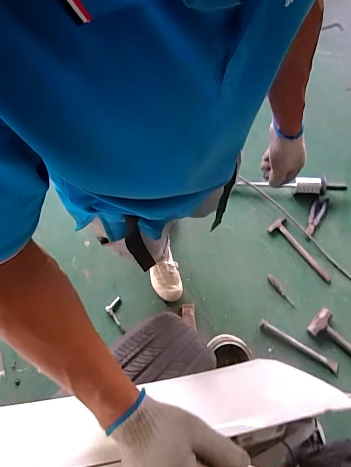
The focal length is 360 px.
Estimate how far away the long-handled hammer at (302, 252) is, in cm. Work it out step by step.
Edge pixels: (268, 227), (331, 281)
Real size across the line of sight ≈ 33.7 cm
Size in pixels = √((331 − 268)² + (281 − 227)²) = 83 px
Depth = focal length × real size ÷ size in pixels = 360 × 33.7 ÷ 83 = 146.2 cm
